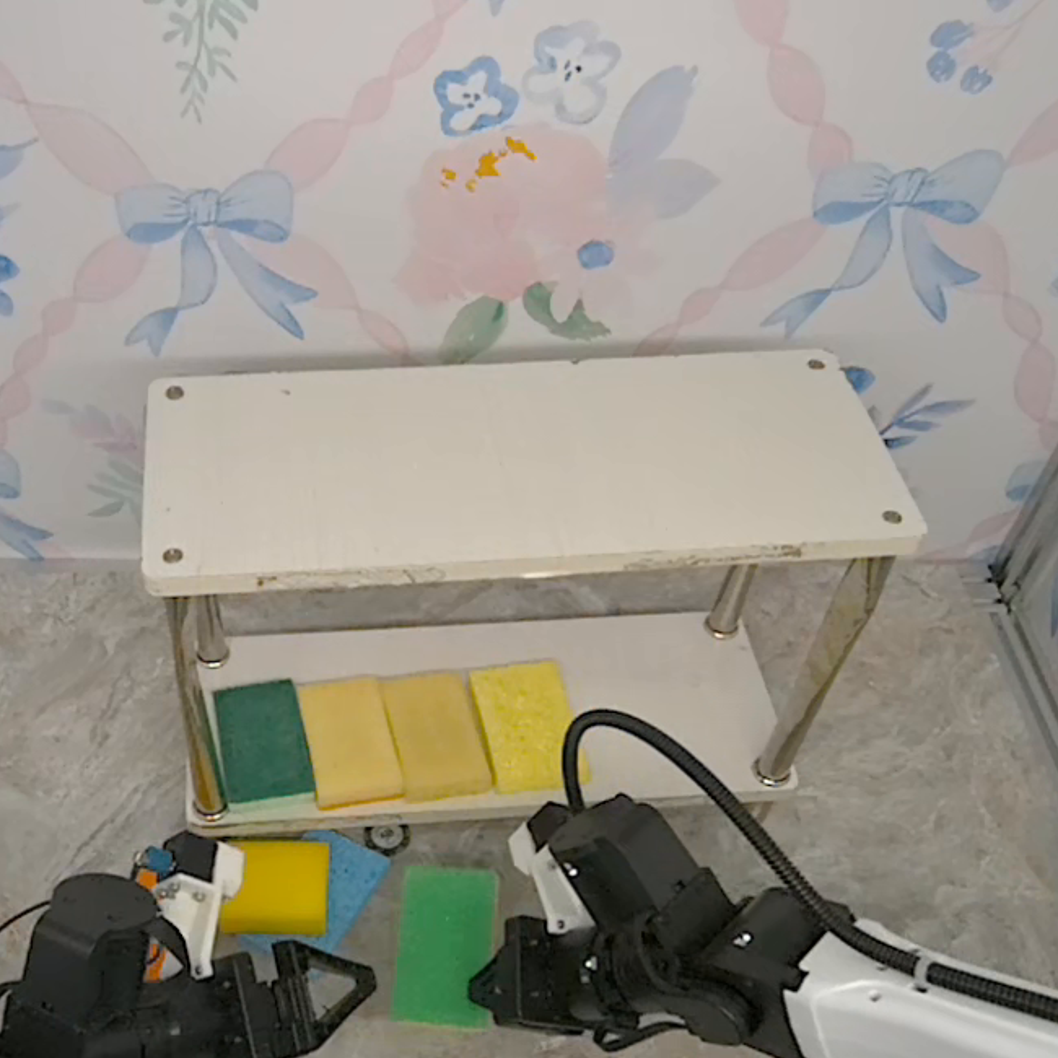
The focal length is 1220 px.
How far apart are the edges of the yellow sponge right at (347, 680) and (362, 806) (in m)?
0.113
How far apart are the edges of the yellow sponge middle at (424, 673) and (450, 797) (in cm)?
12.0
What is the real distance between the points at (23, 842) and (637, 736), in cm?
57.7
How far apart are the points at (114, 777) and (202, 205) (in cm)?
48.4
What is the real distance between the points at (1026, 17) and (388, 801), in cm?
73.7
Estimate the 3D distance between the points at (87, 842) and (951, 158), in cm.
88.2
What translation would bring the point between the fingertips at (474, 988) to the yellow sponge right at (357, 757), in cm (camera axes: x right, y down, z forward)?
-8.3, -15.5, 13.5
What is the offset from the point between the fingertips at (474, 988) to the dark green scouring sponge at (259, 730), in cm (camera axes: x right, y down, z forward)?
-16.3, -17.7, 15.0
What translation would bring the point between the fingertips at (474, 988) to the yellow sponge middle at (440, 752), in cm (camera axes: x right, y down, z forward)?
-1.5, -15.8, 14.0
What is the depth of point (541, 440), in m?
0.829
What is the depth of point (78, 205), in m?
0.975
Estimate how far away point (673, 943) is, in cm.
66.0
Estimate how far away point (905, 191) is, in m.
0.967
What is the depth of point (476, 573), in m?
0.762
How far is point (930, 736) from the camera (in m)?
1.110
